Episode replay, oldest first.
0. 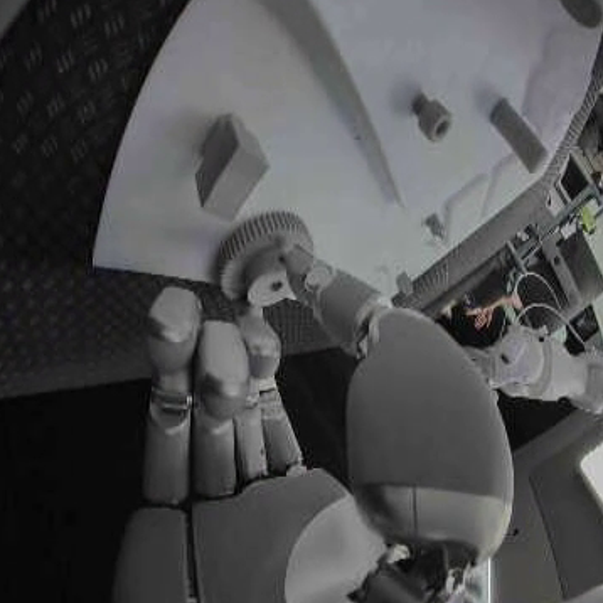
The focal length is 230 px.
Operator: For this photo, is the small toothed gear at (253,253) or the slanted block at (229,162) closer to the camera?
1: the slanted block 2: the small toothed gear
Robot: 1: the slanted block
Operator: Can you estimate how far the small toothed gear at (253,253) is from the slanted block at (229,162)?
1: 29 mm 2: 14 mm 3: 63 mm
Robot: 3: 63 mm
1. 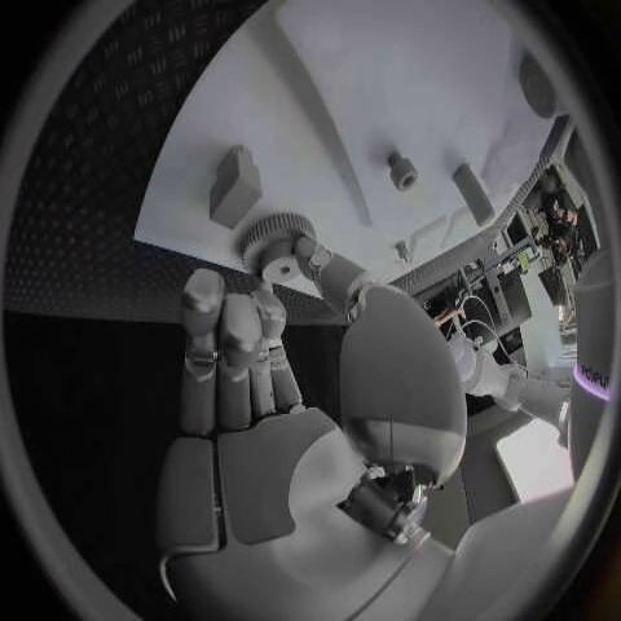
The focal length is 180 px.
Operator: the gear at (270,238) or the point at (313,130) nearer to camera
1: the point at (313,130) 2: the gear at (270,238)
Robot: 1: the point at (313,130)
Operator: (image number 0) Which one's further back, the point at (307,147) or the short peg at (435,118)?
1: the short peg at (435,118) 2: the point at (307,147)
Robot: 2: the point at (307,147)
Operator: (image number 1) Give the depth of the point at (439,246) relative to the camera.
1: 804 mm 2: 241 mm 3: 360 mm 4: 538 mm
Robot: 2: 241 mm
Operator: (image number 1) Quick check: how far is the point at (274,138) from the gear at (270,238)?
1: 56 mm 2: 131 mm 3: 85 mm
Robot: 1: 56 mm
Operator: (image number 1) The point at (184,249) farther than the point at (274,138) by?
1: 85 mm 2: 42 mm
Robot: 2: 42 mm
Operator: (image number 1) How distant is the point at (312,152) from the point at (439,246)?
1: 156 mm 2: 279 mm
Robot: 2: 279 mm
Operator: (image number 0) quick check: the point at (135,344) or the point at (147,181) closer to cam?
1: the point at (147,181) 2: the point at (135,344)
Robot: 1: the point at (147,181)
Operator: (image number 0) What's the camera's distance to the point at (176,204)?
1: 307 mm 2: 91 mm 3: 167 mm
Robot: 2: 91 mm
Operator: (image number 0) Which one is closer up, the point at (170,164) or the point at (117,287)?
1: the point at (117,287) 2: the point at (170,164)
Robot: 2: the point at (170,164)
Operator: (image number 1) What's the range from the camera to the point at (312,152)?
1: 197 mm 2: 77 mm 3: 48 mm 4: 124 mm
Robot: 2: 77 mm
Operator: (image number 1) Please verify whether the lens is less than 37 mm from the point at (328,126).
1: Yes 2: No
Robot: 2: No
